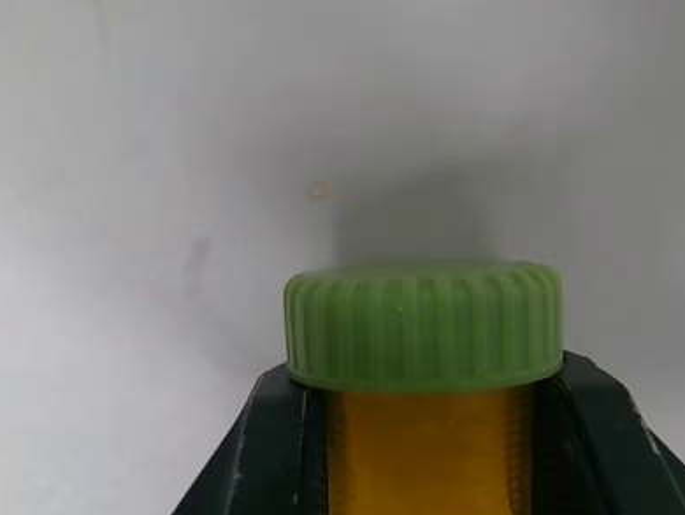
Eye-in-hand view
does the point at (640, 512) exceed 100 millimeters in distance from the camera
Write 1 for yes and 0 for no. 0
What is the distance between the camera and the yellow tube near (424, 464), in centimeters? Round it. 8 centimeters
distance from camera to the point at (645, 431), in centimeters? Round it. 7 centimeters
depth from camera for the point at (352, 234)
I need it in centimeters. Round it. 10 centimeters
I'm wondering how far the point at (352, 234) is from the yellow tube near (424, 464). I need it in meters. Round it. 0.03 meters
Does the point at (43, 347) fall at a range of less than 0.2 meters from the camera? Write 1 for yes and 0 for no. 1
